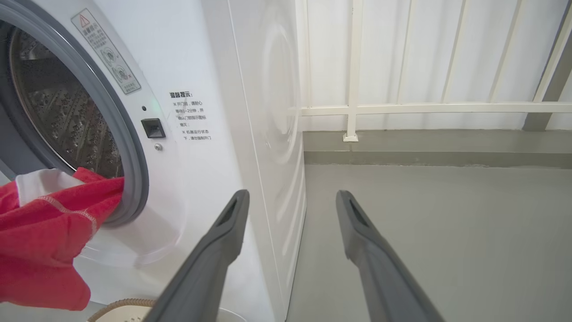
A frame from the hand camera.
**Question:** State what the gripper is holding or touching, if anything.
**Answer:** The gripper's jaws are open and not holding anything.

**Question:** In terms of distance to the camera, which is greater: the spot at 169,32 or the white railing @ 353,108?
**Answer:** The white railing @ 353,108

**Question:** please estimate depth for the spot at 144,92
(Unit: mm) A rough figure will do.
**Answer:** 225 millimeters

**Question:** Can you tell how far the spot at 287,127 is from the camera? (Unit: mm) A rough figure will do.
**Answer:** 458 millimeters

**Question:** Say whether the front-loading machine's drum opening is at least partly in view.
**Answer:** Yes, on the left.

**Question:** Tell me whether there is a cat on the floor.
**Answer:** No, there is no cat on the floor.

**Question:** Checking: how far is the spot at 287,127 from the white railing @ 353,108? (Unit: mm) A rough figure will do.
**Answer:** 758 millimeters

